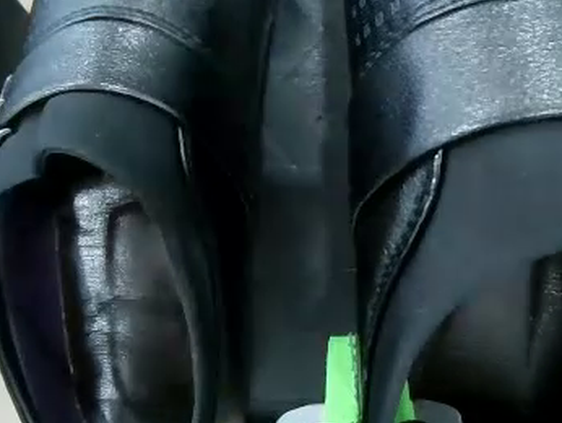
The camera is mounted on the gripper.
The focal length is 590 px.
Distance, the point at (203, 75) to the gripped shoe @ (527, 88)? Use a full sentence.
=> The distance of the point at (203, 75) from the gripped shoe @ (527, 88) is about 3.2 in.
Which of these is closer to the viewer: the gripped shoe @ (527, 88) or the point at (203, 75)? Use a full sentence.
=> Looking at the gripped shoe @ (527, 88) and the point at (203, 75), the camera sits closer to the gripped shoe @ (527, 88).
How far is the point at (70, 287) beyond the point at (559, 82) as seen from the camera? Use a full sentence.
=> The camera's distance to the point at (70, 287) is greater than its distance to the point at (559, 82) by 4.2 in.
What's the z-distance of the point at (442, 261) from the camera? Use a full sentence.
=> The range from the camera to the point at (442, 261) is 3.5 in.
